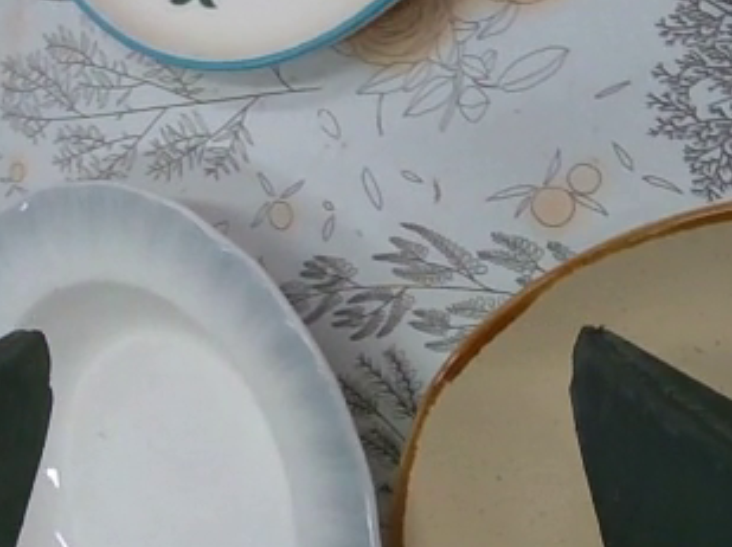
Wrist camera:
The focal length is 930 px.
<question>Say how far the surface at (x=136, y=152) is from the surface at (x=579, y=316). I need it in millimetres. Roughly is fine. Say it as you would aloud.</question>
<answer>one hundred seventy-five millimetres</answer>
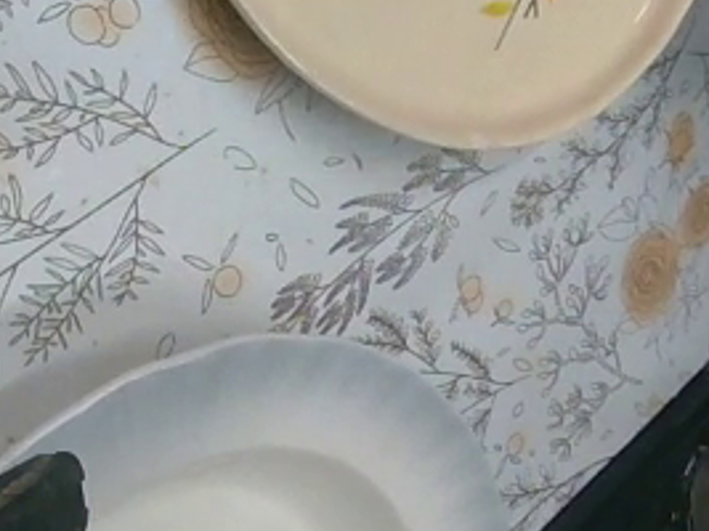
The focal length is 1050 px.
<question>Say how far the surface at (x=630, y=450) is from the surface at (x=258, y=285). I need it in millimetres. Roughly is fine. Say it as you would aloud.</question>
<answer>two hundred seventeen millimetres</answer>
